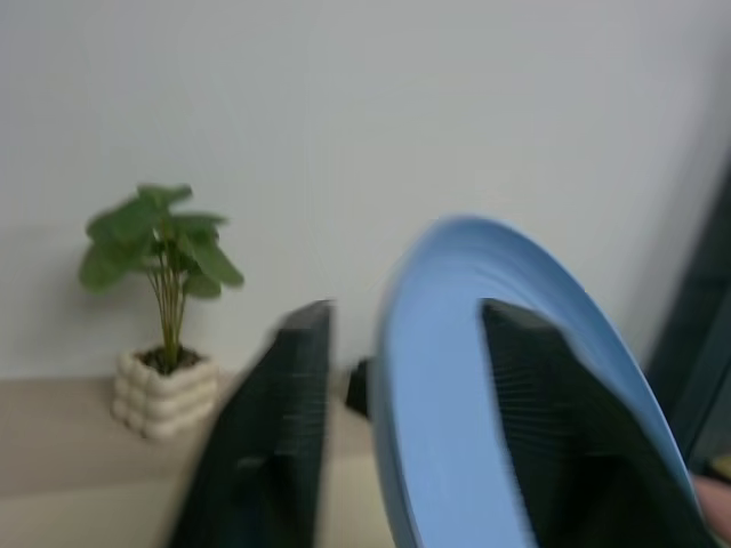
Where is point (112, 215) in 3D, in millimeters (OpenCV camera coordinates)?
(-251, -59, 451)

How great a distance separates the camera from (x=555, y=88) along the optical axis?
790mm

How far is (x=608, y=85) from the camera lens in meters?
0.83

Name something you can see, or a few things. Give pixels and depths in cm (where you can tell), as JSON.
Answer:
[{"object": "small potted plant", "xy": [160, 285], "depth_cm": 50.8}, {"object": "blue plate", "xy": [435, 376]}]

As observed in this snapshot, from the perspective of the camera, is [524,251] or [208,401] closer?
[524,251]

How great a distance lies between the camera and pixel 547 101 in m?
0.79

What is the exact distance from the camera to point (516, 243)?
0.837 ft

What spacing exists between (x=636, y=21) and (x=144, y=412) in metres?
1.01

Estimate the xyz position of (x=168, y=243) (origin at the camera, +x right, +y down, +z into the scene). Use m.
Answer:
(-0.207, -0.033, 0.480)

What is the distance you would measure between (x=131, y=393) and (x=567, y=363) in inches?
20.52

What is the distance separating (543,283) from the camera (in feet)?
0.88

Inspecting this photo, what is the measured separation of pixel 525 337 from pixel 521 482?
0.086 ft

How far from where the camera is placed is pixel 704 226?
1.05 meters

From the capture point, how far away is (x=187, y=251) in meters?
0.47

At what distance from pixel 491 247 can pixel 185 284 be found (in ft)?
1.25

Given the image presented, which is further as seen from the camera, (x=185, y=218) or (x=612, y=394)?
(x=185, y=218)

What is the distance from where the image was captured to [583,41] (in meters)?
0.78

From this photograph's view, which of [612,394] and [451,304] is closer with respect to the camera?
[612,394]
